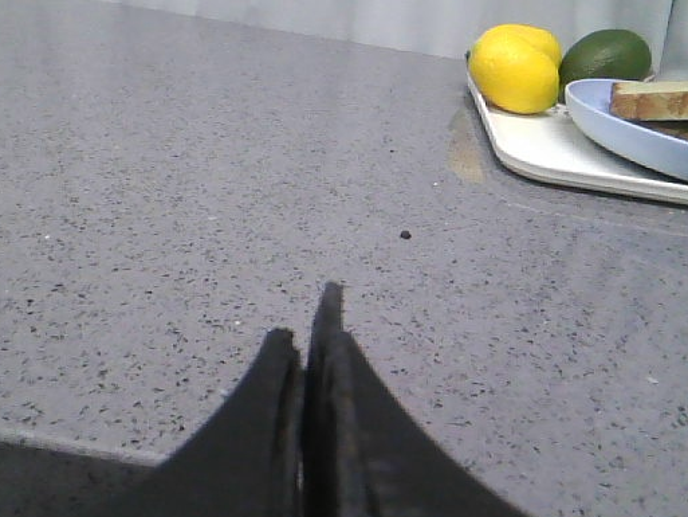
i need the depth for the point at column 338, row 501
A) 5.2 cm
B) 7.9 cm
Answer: B)
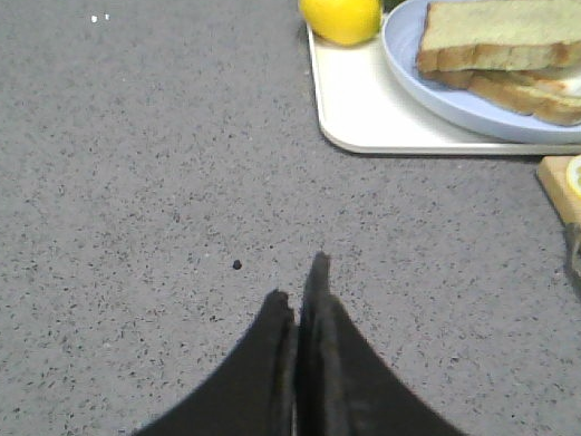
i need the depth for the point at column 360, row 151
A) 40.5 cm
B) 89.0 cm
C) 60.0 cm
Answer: A)
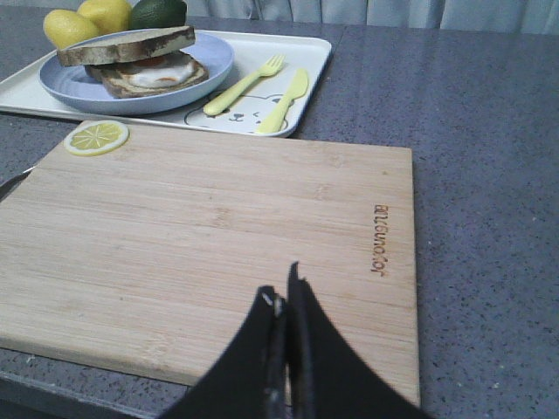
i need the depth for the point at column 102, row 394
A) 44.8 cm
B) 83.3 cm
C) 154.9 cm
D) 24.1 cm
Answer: D)
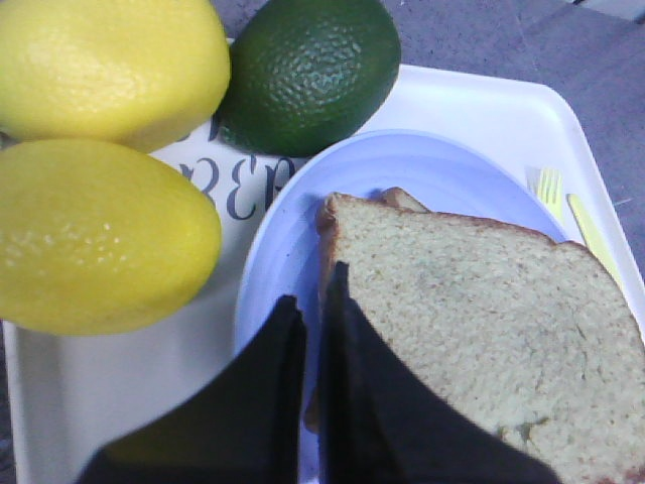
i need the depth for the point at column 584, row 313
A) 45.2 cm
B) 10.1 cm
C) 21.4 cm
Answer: C)
